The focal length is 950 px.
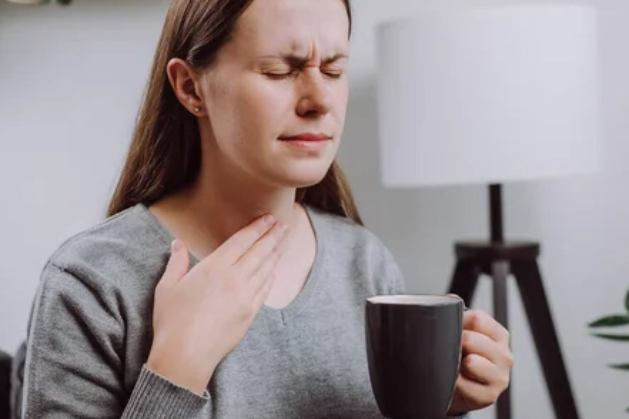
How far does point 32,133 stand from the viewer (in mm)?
1887

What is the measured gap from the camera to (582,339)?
1.96 meters

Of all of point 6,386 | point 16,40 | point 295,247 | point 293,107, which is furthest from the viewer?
point 16,40

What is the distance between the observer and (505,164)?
149 centimetres

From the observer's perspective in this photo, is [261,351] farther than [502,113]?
No

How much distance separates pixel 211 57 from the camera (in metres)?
0.94

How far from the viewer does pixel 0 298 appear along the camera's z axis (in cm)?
192

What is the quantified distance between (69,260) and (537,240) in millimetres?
1222

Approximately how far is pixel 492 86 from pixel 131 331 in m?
0.77

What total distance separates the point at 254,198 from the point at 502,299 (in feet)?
2.44

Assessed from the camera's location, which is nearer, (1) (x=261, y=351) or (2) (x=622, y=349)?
(1) (x=261, y=351)

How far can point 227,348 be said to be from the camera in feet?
2.84

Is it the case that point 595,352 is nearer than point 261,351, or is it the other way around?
point 261,351

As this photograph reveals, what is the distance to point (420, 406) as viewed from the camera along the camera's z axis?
81 centimetres

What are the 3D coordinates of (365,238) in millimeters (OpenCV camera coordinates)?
(64, 36, 1186)

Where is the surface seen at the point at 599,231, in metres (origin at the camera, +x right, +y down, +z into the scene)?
(0.58, 0.04, 1.94)

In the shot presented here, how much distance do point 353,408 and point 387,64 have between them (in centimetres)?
70

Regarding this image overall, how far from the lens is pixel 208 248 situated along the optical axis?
3.37 ft

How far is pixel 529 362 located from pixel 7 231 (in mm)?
1096

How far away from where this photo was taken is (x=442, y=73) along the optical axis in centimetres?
150

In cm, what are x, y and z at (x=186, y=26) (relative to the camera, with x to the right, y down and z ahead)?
(-13, -19, 97)

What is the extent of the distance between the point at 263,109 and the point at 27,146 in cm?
111

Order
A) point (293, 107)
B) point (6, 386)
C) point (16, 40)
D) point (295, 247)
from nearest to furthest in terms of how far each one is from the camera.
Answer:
1. point (293, 107)
2. point (295, 247)
3. point (6, 386)
4. point (16, 40)
